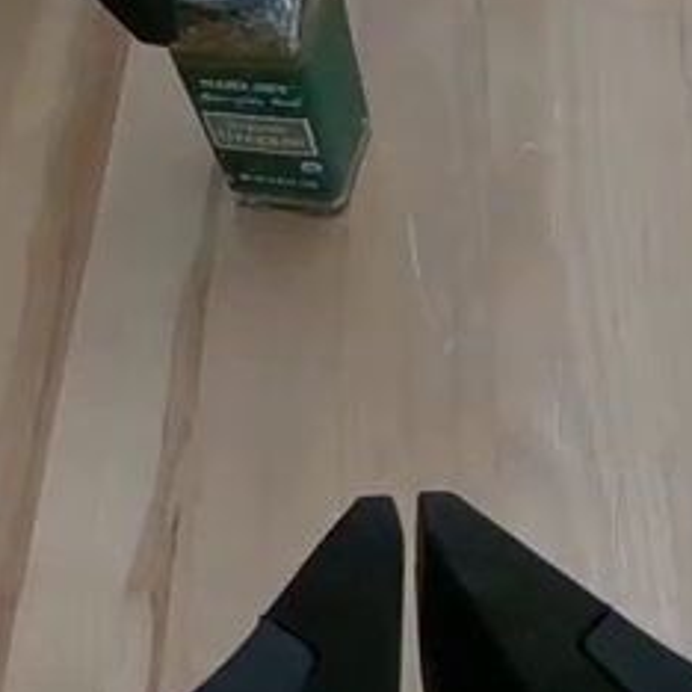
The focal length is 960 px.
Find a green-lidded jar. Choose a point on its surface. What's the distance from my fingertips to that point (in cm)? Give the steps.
Where the fingertips would meet: at (395, 531), depth ≈ 10.9 cm
Green-lidded jar: at (264, 39), depth ≈ 25.9 cm
Forward = object depth - fingertip depth = 25.9 - 10.9 = 15.0 cm
Right of the fingertips ≈ -2.1 cm
Down from the fingertips ≈ -10.8 cm
Distance = √(forward² + right² + down²) = √(15.0² + (-2.1)² + (-10.8)²) = 18.6 cm
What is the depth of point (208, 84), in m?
0.279
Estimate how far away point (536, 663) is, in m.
0.067
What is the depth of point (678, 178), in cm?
30.6
